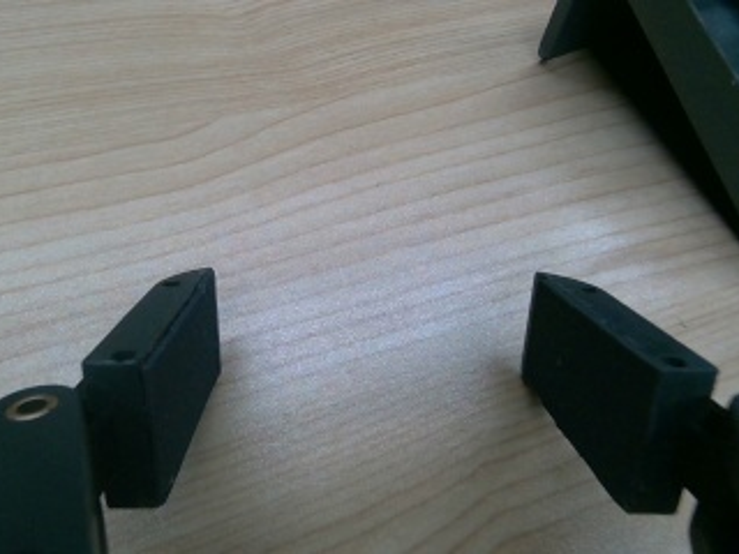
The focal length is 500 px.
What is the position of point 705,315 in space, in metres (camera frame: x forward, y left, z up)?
(0.123, -0.077, -0.009)

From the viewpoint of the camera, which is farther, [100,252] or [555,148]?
[555,148]

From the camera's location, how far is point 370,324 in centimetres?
11.2

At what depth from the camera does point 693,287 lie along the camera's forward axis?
0.415ft

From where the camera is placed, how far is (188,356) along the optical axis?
0.076 m

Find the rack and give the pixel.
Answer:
[714,128]

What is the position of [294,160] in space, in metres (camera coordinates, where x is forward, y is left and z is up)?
(0.133, 0.020, 0.031)

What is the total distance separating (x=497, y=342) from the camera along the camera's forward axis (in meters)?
0.113

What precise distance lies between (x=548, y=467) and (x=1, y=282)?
12.4 centimetres

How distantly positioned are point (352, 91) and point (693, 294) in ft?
0.342

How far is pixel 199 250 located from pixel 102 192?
0.032 m

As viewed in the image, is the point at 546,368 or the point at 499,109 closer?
the point at 546,368

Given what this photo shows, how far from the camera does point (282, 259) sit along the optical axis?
11.8cm

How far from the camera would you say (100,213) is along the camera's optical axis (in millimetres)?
118

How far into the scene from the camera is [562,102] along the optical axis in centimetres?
15.5

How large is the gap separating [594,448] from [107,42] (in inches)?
6.68

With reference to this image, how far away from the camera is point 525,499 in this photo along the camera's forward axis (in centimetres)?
9.7
